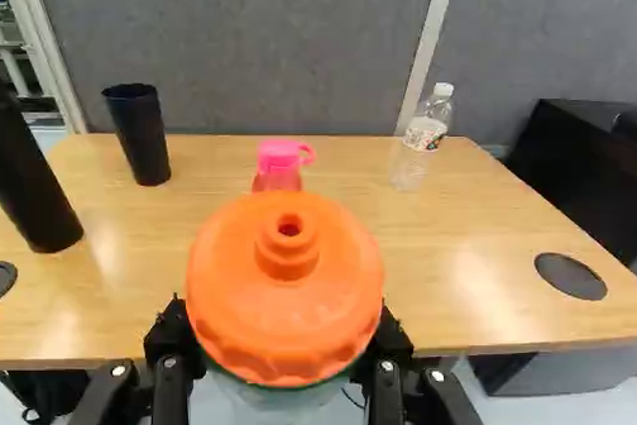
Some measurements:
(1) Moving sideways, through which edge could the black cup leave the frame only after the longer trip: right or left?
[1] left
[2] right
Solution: [2] right
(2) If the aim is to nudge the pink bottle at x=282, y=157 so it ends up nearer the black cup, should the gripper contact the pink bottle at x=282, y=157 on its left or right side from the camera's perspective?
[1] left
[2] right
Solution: [2] right
